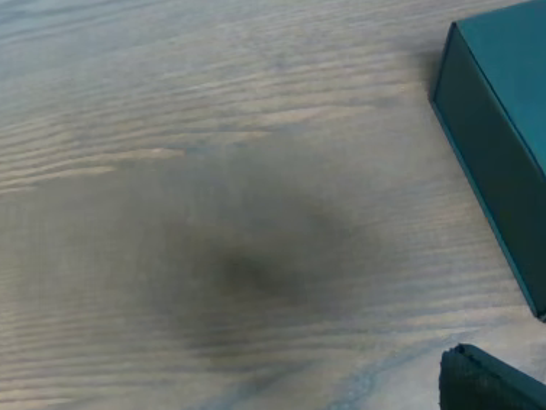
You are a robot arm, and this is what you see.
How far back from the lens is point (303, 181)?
0.370 m
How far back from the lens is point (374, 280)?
0.330 m
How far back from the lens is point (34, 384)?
0.316 m
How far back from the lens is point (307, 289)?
0.331 m
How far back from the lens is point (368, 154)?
0.374 m
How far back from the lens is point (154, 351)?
0.321 m
